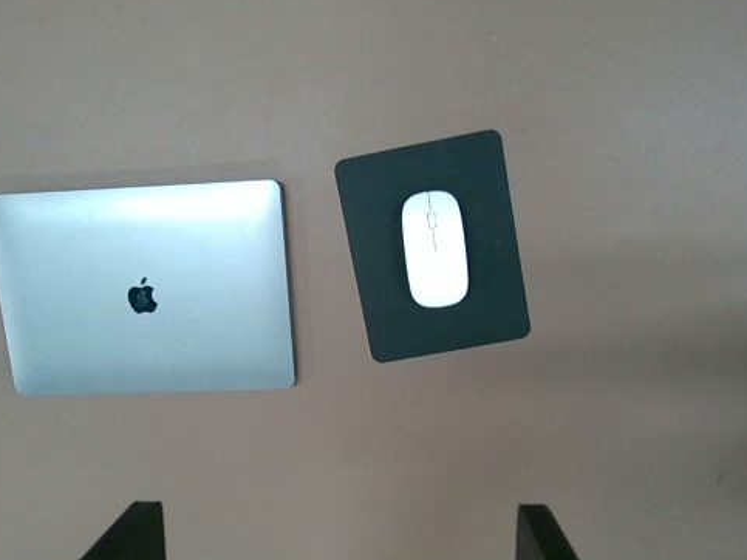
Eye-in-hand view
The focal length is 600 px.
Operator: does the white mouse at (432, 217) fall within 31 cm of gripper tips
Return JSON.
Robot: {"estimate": false}
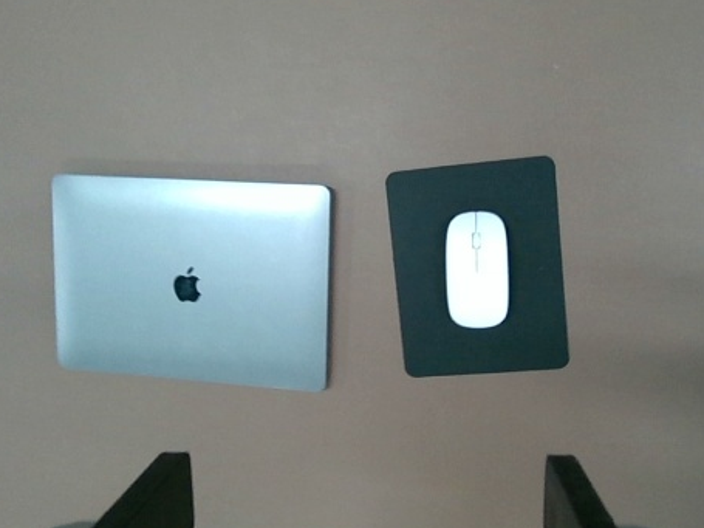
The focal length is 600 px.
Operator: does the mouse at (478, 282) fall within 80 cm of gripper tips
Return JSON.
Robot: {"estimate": true}
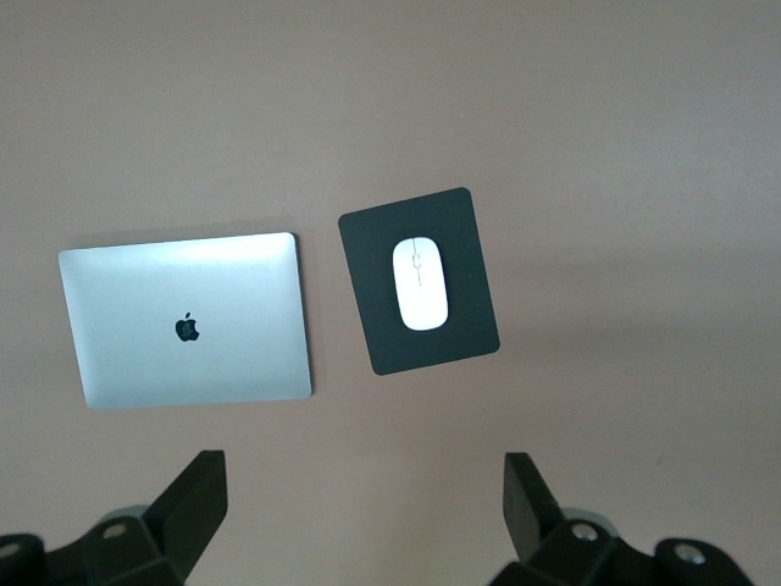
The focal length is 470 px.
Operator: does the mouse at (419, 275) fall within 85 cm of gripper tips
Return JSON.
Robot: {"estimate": true}
